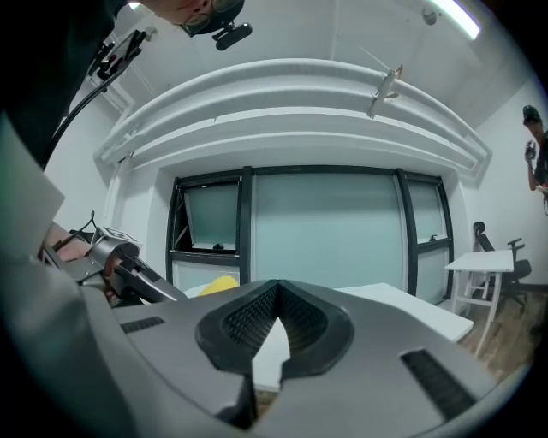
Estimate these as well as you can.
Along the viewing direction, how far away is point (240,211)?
Its depth is about 104.0 cm.
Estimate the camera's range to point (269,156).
The camera is 98.4 cm from point (269,156).
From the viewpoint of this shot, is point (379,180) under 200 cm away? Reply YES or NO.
YES.
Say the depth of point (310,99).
It's roughly 63.5 cm from the lens.
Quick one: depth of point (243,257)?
Point (243,257) sits about 97.2 cm away.
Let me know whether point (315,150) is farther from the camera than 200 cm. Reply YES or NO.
NO.
